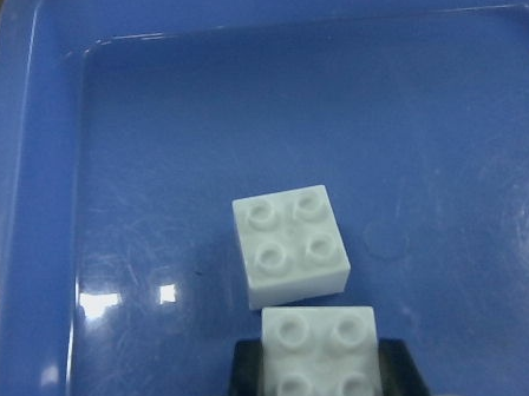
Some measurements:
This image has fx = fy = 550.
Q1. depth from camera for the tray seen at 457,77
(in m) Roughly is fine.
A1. 0.24m

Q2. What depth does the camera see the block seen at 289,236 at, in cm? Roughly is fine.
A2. 17cm

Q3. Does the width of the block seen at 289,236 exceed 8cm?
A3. nope

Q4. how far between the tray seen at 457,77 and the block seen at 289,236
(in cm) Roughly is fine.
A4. 12cm

